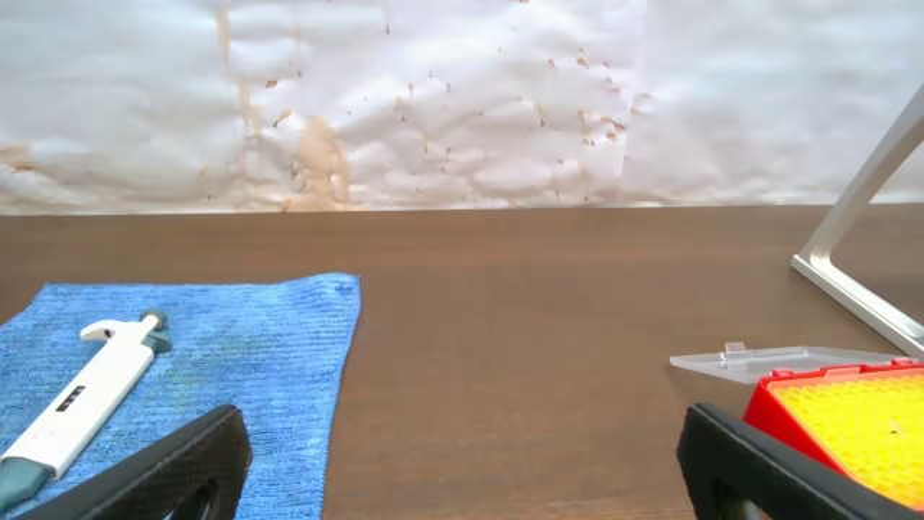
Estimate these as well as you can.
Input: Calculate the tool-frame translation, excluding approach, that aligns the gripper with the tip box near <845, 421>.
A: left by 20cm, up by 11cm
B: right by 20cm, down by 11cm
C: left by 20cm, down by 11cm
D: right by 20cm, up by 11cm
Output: B
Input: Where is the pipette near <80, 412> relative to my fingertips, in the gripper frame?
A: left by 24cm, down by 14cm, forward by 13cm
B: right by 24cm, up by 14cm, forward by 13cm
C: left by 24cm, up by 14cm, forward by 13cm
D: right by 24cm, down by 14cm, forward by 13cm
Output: A
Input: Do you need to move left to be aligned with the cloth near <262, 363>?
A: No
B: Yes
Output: B
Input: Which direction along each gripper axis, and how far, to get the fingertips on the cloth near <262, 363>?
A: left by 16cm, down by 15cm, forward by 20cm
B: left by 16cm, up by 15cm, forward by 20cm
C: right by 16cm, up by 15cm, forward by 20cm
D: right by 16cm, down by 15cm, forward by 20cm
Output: A
